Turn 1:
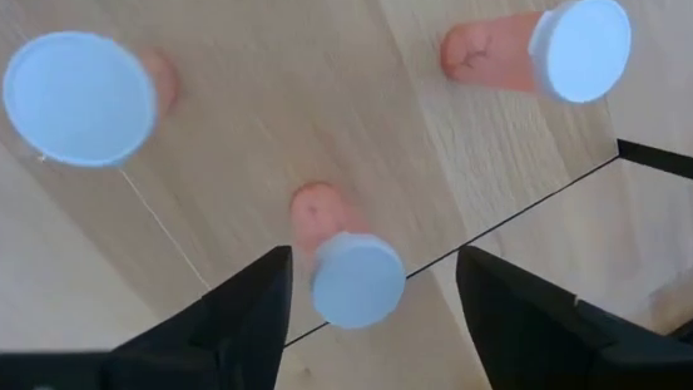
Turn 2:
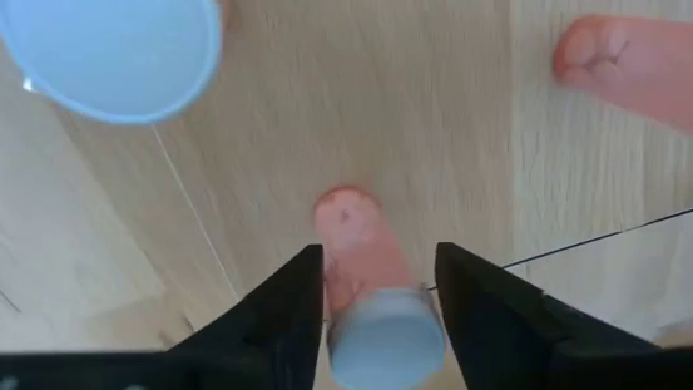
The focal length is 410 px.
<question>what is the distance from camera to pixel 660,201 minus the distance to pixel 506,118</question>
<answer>29 mm behind.</answer>
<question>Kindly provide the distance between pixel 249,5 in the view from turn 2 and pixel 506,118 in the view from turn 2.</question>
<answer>My estimate is 86 mm.</answer>
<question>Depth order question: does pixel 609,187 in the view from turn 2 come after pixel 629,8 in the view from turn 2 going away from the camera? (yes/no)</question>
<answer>yes</answer>
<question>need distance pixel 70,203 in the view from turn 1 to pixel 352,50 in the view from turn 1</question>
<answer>It comes to 144 mm.</answer>
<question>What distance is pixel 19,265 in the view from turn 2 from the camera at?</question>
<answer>178 mm, roughly.</answer>
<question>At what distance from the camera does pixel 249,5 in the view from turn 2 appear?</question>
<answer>Around 105 mm.</answer>
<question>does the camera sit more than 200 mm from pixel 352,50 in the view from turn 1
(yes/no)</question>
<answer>no</answer>
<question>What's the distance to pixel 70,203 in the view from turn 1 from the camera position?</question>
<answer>Pixel 70,203 in the view from turn 1 sits about 182 mm away.</answer>
